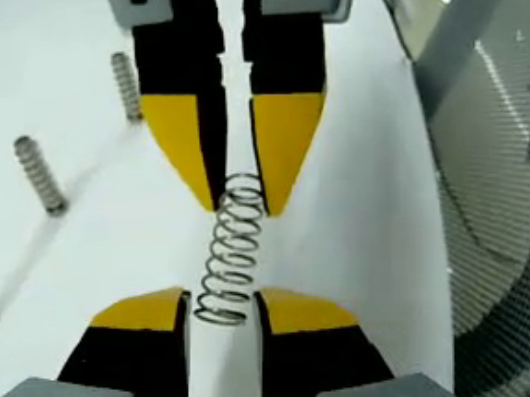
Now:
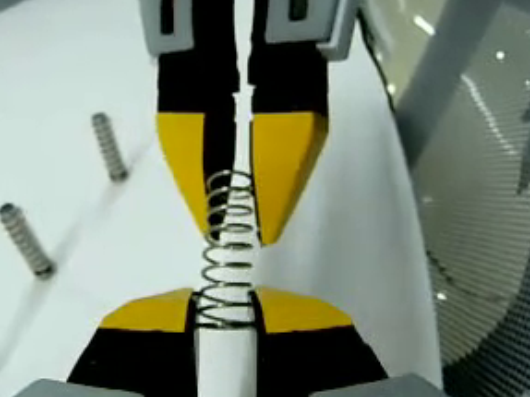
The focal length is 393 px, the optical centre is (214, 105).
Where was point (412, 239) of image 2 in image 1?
[421, 192]
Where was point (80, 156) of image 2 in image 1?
[97, 100]
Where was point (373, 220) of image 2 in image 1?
[384, 172]
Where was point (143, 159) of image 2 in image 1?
hidden
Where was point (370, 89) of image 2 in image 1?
[386, 49]
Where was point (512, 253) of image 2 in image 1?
[518, 218]
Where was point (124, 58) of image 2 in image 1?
hidden
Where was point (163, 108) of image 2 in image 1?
moved
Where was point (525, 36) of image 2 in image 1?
out of view
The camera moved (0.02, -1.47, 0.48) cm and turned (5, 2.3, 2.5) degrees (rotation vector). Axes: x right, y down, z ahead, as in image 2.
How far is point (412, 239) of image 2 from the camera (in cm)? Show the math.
Match in image 1: (421, 192)
Lens distortion: too large to triangulate
Depth ≈ 20.9 cm
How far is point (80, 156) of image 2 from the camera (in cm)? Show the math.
Match in image 1: (97, 100)
Lens distortion: too large to triangulate
Depth ≈ 34.7 cm
